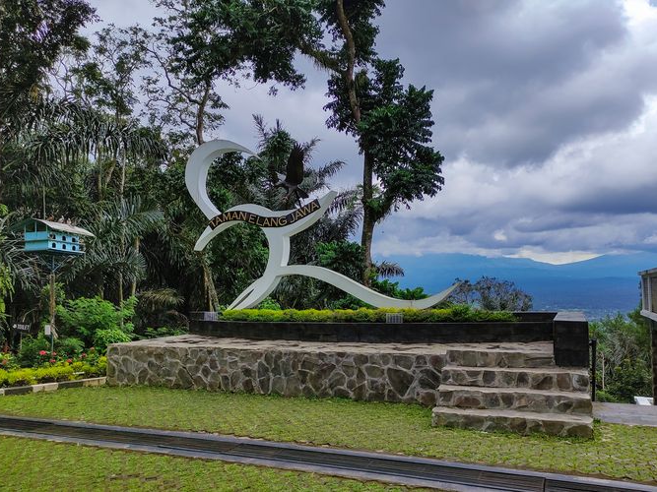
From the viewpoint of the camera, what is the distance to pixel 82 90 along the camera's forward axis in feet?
60.9

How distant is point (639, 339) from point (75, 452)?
23765 mm

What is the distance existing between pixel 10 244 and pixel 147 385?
5.87 metres

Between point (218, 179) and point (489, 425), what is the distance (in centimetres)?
1332

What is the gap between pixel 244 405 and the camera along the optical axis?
7.39m

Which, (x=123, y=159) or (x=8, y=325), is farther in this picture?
(x=123, y=159)

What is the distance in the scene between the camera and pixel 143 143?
13706mm

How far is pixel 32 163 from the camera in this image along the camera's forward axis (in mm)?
14211

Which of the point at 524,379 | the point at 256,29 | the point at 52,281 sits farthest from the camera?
the point at 256,29

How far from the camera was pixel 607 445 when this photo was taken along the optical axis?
5167mm

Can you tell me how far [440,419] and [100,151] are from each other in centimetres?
1137

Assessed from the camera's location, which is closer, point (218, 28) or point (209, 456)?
point (209, 456)

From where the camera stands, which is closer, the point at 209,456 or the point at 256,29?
the point at 209,456

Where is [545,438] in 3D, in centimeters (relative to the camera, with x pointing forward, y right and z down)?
(550, 225, 200)

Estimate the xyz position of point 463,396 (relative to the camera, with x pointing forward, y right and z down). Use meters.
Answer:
(6.30, 1.61, 1.79)

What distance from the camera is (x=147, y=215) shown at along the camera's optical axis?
14706 millimetres

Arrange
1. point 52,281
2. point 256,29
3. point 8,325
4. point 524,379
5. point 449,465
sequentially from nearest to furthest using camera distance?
point 449,465 < point 524,379 < point 52,281 < point 8,325 < point 256,29

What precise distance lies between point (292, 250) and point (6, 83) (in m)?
9.31

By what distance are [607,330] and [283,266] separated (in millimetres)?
21941

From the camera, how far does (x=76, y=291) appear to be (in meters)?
14.5

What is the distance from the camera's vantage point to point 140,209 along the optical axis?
50.8 feet

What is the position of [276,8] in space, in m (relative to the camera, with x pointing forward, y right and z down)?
(16.08, -1.59, -7.22)

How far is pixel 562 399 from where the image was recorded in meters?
5.92
